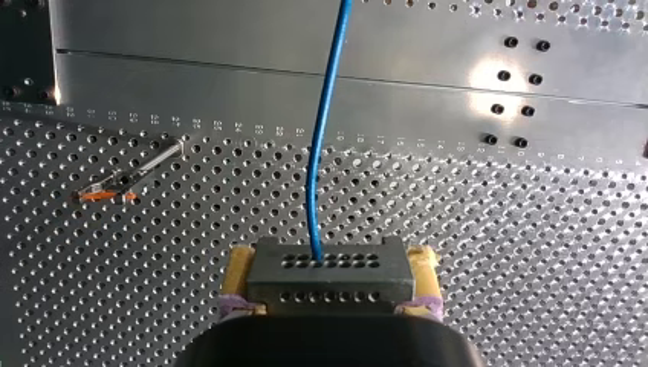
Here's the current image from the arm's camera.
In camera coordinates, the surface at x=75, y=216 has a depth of 18.6 in.
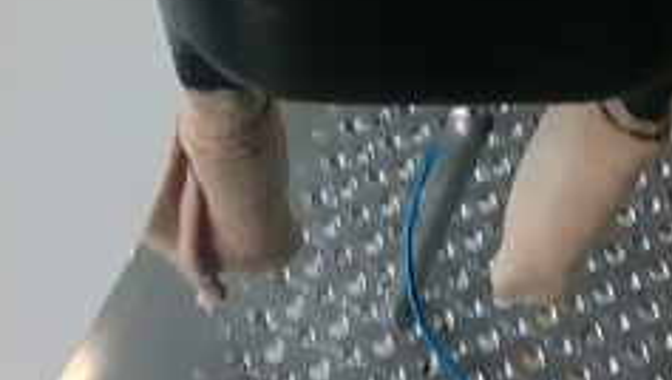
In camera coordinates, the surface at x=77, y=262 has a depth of 14.4 in.
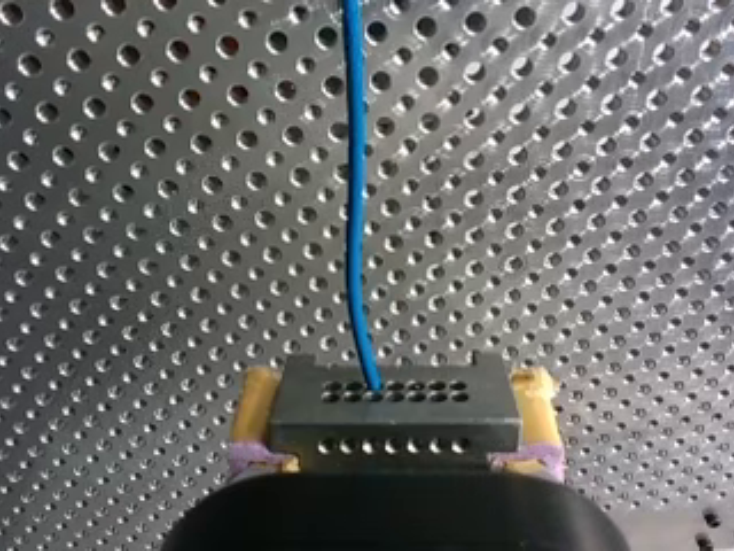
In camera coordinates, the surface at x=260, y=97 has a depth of 11.6 in.
